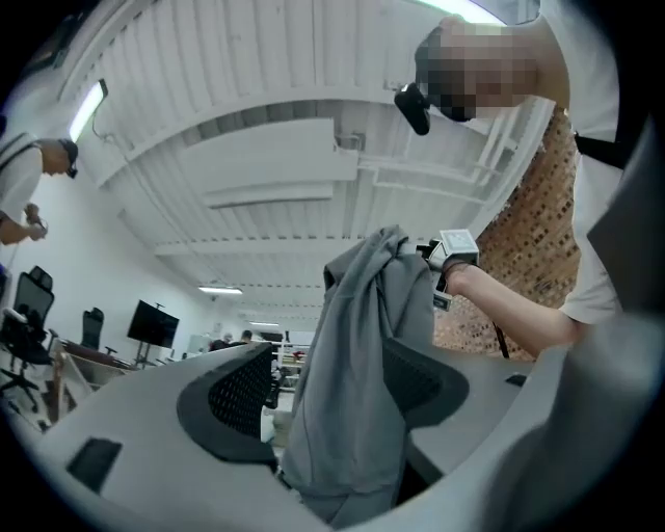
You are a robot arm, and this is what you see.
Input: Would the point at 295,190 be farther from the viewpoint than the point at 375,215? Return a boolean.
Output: False
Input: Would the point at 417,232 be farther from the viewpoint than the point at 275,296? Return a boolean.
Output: False
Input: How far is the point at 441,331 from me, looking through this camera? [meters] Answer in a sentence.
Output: From where the picture was taken, the point at 441,331 is about 2.41 metres away.
